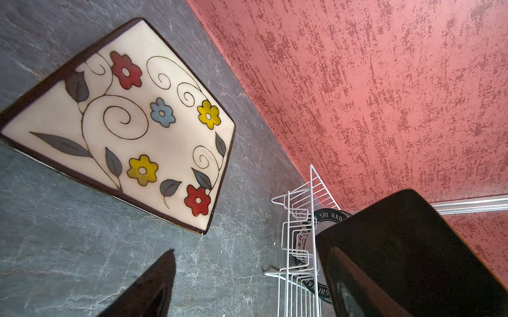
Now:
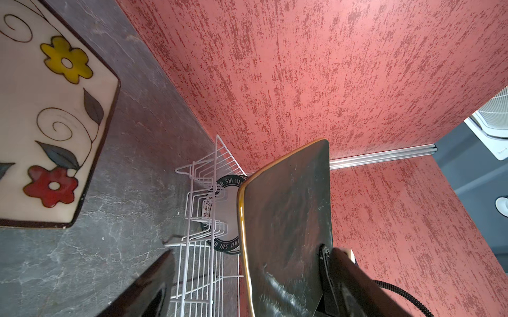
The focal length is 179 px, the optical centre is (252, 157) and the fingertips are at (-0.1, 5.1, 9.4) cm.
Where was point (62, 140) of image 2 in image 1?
[204, 168]
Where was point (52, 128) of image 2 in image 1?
[199, 159]
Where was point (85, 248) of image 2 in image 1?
[210, 256]
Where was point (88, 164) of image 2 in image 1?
[216, 186]
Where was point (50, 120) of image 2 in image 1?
[199, 154]
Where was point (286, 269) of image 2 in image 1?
out of view
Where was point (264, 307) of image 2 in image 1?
out of view
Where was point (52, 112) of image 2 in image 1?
[200, 148]
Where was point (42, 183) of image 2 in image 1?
[192, 198]
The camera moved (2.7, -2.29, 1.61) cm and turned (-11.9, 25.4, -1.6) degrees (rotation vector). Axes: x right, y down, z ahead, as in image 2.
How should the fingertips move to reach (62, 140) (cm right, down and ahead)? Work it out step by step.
Same point in image 1: (204, 168)
Lens distortion: small
Corrected for the turn = (204, 168) rotated by (11.9, -25.4, 1.6) degrees = (98, 125)
Disparity in x = 98 - 62 = 36 px
Pixels from centre = 98 - 252 = -154 px
Depth = (focal length · move right - pixels from centre · move ahead) / disparity = (179 · 2.7 - (-154) · 1.61) / 36 = (483.3 - (-247.94)) / 36 = 731.24 / 36 = 20.3 cm
Right of the camera = (x - centre x) · depth / focal length = (62 - 252) · 20.3 / 179 = -21.5 cm
Down from the camera = (y - centre y) · depth / focal length = (140 - 157) · 20.3 / 179 = -1.9 cm
From the fingertips = (right, down, depth) - fingertips = (-21.5, -1.9, 20.3) - (-0.1, 5.1, 9.4) = (-21.4, -7.0, 10.9) cm
Between the fingers? no
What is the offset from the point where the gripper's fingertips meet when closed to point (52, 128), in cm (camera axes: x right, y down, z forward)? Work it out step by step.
Same point in image 1: (199, 159)
Lens distortion: small
Corrected for the turn = (199, 159) rotated by (11.9, -25.4, 1.6) degrees = (89, 112)
Disparity in x = 89 - 52 = 37 px
Pixels from centre = 89 - 252 = -163 px
Depth = (focal length · move right - pixels from centre · move ahead) / disparity = (179 · 2.7 - (-163) · 1.61) / 37 = (483.3 - (-262.43)) / 37 = 745.73 / 37 = 20.2 cm
Right of the camera ≈ -22.6 cm
Down from the camera ≈ -3.1 cm
From the fingertips = (right, down, depth) - fingertips = (-22.6, -3.1, 20.2) - (-0.1, 5.1, 9.4) = (-22.5, -8.2, 10.8) cm
Between the fingers? no
